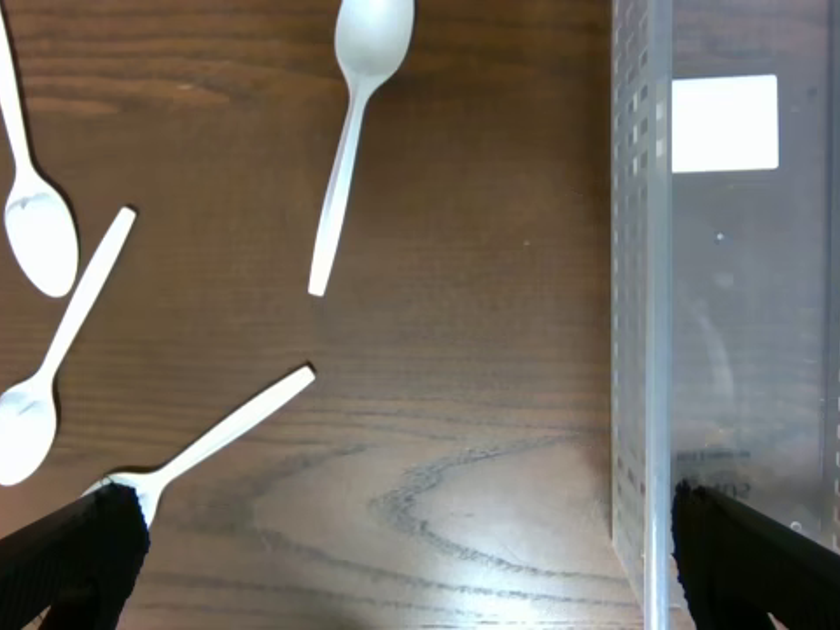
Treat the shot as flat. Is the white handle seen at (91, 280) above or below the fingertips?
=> above
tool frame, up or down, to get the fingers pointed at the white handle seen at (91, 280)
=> down
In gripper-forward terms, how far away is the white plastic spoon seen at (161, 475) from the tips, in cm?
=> 16.4 centimetres
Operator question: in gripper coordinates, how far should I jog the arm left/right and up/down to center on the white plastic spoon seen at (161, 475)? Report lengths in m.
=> 0.128 metres left and 0.138 metres down
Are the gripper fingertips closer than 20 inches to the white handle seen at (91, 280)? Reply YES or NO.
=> YES
